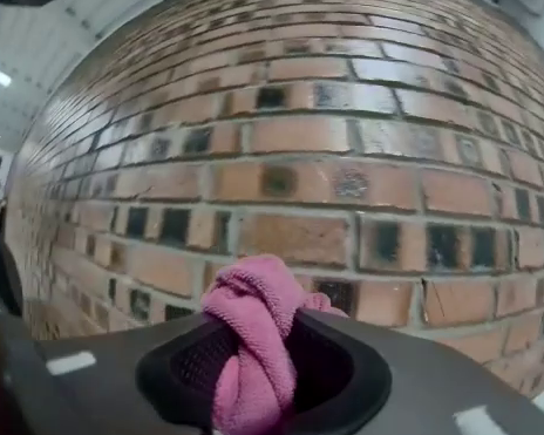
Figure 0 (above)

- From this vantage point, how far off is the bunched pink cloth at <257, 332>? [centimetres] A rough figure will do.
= 8
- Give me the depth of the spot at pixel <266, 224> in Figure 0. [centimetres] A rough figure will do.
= 18
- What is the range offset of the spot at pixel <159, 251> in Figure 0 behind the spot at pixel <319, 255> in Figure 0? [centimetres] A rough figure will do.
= 4
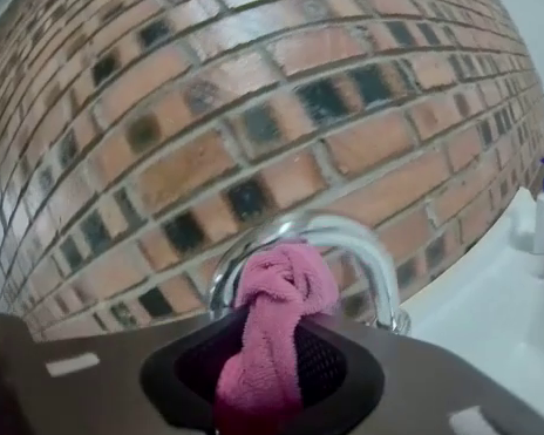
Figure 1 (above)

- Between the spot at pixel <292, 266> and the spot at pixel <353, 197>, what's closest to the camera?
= spot at pixel <292, 266>
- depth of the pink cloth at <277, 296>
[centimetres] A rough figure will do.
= 9
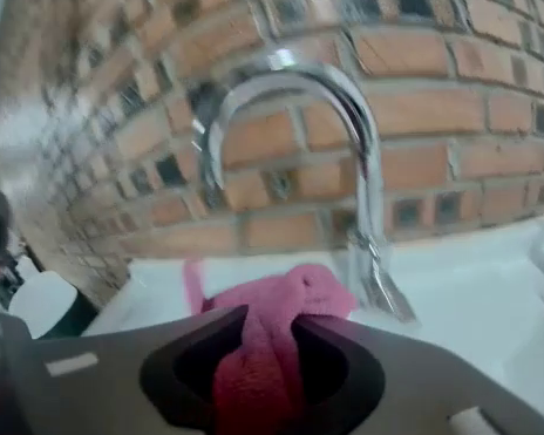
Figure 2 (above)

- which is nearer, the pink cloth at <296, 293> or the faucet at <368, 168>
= pink cloth
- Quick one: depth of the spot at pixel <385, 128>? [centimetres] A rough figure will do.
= 17
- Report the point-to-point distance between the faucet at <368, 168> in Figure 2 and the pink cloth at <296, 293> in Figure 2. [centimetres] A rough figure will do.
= 11
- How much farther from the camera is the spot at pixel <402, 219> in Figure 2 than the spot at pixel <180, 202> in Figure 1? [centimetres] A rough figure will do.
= 4
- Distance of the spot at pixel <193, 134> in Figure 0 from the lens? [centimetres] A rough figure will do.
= 23
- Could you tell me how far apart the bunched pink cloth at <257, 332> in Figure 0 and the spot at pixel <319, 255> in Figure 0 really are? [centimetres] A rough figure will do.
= 11
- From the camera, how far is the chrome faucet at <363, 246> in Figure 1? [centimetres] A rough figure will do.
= 11
